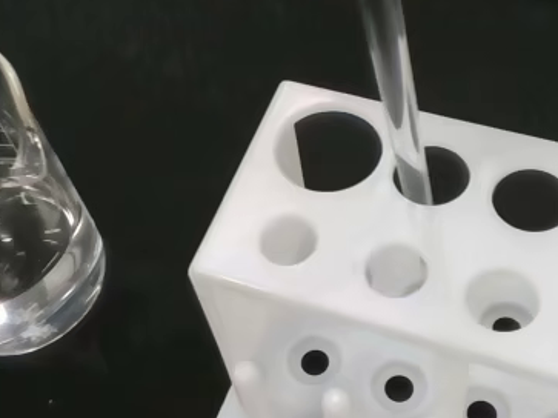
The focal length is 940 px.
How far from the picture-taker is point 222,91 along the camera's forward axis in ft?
1.316

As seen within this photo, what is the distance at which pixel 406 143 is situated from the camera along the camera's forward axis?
0.812ft

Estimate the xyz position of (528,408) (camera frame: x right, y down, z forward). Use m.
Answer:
(0.082, 0.066, 0.308)

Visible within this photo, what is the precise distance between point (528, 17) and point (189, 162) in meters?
0.159

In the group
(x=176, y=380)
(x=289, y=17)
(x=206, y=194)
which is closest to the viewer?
(x=176, y=380)

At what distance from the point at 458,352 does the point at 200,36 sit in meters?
0.231

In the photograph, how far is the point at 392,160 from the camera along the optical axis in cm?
26.5

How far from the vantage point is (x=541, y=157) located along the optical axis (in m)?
0.261

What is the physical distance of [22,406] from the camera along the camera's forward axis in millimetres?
333

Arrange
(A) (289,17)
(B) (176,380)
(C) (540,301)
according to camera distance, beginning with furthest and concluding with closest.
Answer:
(A) (289,17) > (B) (176,380) > (C) (540,301)

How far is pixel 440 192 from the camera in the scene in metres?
0.274

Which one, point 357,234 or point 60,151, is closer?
point 357,234

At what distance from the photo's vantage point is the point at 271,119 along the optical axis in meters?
0.280

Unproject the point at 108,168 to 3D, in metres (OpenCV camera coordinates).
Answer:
(-0.069, -0.017, 0.385)

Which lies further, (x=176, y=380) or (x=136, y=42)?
(x=136, y=42)

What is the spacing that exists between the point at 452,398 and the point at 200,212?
0.481 feet

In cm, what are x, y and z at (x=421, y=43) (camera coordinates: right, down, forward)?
(6.2, -7.2, 40.3)

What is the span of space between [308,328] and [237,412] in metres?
0.038

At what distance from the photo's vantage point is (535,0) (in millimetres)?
409

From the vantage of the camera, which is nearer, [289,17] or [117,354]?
[117,354]

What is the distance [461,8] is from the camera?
0.411 m

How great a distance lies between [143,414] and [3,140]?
10.8 cm

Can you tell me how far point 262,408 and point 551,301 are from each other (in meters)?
0.089
